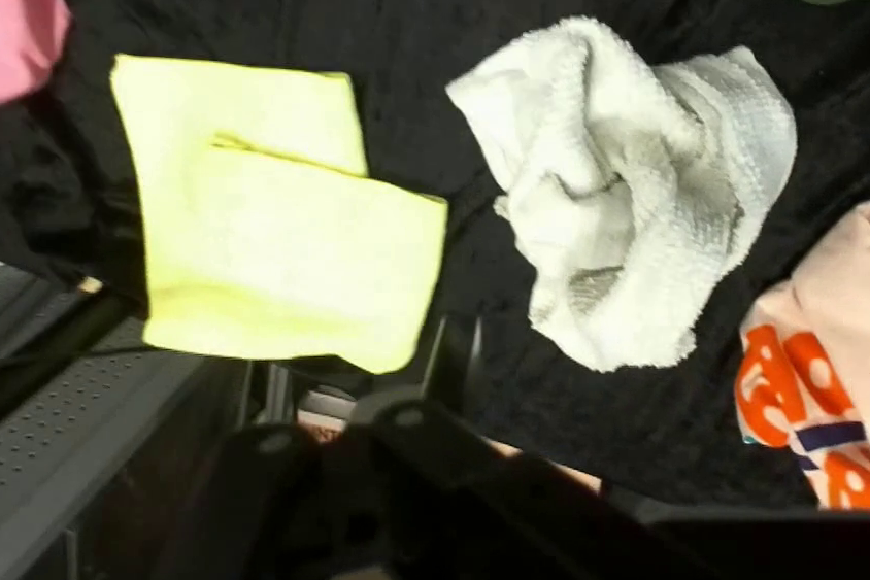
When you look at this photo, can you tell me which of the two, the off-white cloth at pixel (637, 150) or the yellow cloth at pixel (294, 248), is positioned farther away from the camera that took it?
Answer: The yellow cloth.
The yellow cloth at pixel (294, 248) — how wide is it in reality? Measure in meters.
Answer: 0.201 meters.
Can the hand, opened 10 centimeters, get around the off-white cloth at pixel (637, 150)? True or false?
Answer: False.
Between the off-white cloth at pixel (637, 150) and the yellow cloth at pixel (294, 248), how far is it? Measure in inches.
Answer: 9.5 inches.
